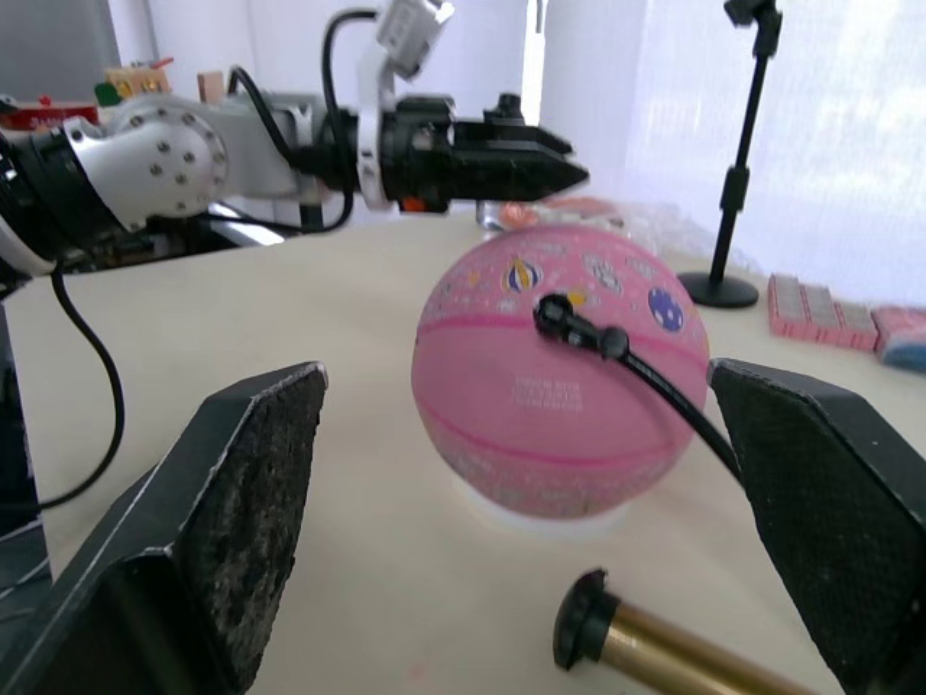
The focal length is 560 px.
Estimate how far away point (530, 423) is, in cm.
27.8
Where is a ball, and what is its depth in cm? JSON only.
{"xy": [557, 435], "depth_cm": 27.8}
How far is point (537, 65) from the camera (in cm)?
103.4
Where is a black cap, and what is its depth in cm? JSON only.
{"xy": [586, 608], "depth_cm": 26.0}
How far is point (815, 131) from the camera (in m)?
0.714
